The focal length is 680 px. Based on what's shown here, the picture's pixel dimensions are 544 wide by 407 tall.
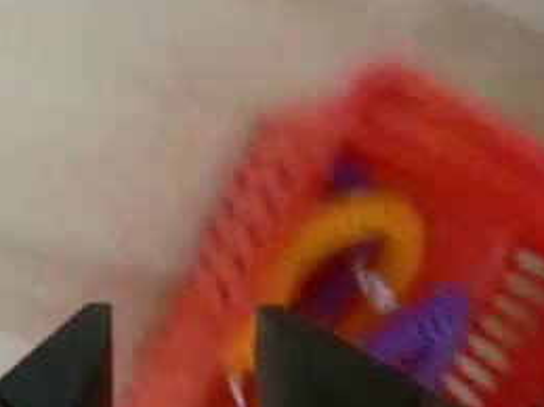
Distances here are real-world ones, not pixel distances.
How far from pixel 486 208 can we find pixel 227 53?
79 millimetres

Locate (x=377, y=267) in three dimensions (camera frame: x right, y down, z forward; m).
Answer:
(0.026, 0.017, 0.188)

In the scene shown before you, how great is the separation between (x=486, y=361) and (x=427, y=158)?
2.66 inches

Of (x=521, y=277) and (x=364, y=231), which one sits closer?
(x=364, y=231)

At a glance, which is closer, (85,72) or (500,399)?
(85,72)

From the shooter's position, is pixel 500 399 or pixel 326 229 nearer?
pixel 326 229

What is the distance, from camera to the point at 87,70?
16.2 centimetres

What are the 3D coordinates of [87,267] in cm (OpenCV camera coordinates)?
(-4.9, 1.7, 17.4)

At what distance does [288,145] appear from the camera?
16.8 cm

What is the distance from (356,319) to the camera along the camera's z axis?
0.190 metres

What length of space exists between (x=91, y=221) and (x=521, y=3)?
0.434 ft

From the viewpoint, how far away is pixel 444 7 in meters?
0.196

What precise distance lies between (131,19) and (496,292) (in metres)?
0.125

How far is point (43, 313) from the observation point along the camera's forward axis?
17.2cm

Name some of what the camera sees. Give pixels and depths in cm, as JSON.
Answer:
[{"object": "red tray", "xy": [511, 340], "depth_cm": 20.6}]

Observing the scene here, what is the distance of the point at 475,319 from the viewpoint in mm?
206

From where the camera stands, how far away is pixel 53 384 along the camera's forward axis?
0.070 m

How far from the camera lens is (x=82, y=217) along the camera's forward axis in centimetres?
17.1
